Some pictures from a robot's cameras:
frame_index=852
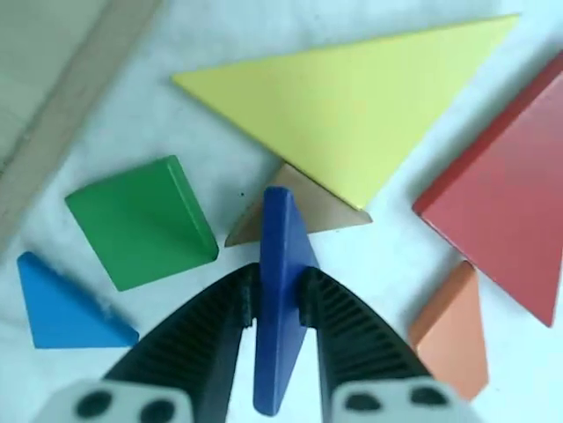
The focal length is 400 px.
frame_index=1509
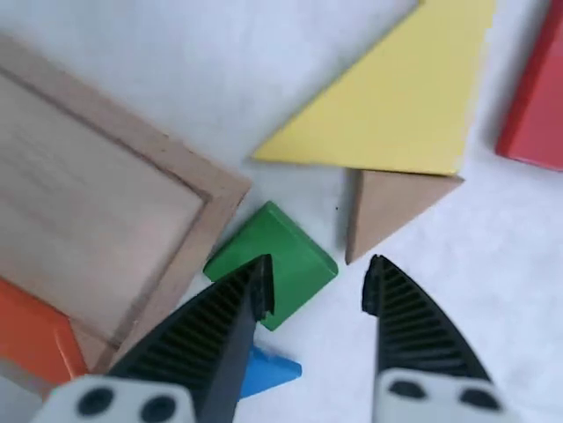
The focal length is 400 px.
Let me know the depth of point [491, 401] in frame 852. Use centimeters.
16.1
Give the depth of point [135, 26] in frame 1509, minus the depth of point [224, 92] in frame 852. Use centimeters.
2.5
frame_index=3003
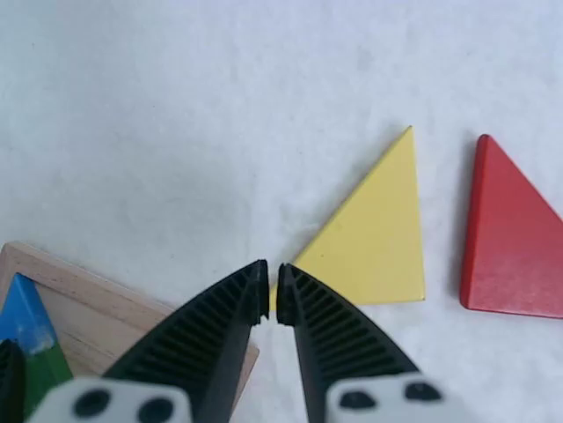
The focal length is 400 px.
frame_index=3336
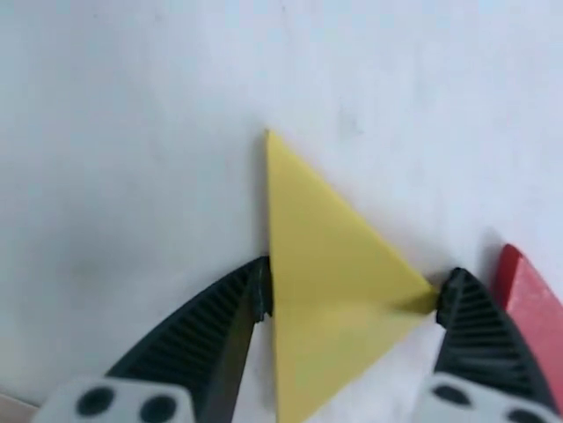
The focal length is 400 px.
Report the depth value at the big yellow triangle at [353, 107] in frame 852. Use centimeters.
11.3
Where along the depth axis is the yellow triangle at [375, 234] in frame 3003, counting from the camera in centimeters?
16.4
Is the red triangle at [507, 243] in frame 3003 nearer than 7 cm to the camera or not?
no
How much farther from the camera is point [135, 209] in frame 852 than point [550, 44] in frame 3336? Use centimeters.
2.1
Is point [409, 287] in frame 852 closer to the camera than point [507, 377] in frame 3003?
yes
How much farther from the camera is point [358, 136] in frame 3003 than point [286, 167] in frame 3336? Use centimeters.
6.0
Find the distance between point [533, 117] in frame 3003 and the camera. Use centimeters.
15.8
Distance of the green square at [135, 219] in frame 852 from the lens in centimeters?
11.9
